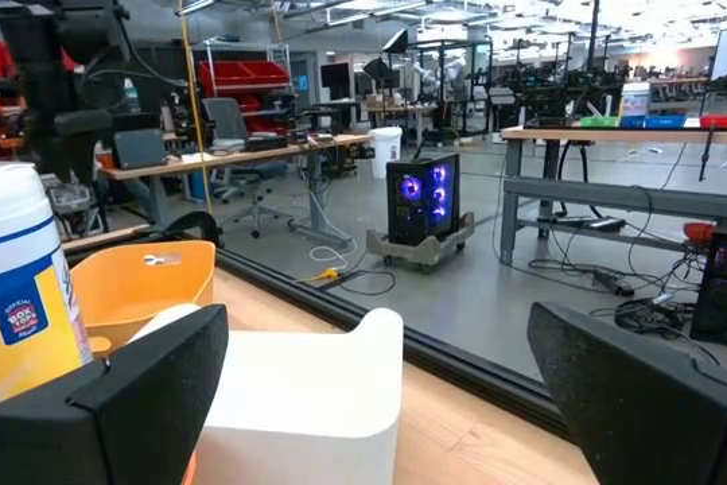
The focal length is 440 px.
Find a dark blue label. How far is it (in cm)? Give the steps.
Position in the image: (16, 307)
Edges: (12, 290), (28, 337)
Size in pixels = √((28 − 12)² + (337 − 290)²) = 50 px
Physical size ≈ 2.0 cm
Depth = focal length × physical size ÷ size in pixels = 440 × 2.0 ÷ 50 = 17.6 cm
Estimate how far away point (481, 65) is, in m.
4.646
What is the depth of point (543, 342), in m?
0.100
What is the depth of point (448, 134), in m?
4.754
